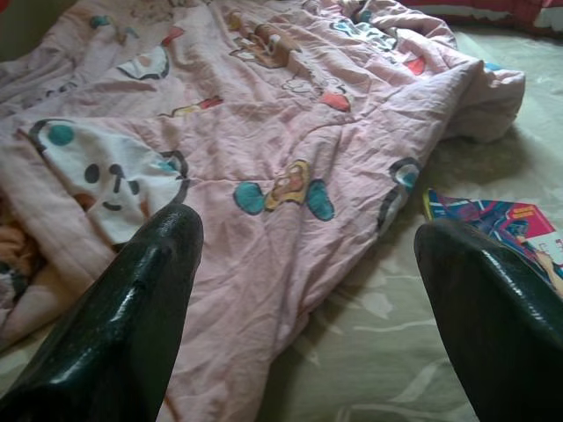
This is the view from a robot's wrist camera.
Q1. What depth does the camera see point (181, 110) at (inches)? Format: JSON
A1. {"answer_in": 23.6}

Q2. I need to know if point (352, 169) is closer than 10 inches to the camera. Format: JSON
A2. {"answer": false}

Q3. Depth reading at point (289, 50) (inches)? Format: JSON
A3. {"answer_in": 29.7}

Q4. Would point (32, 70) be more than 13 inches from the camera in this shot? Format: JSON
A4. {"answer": true}

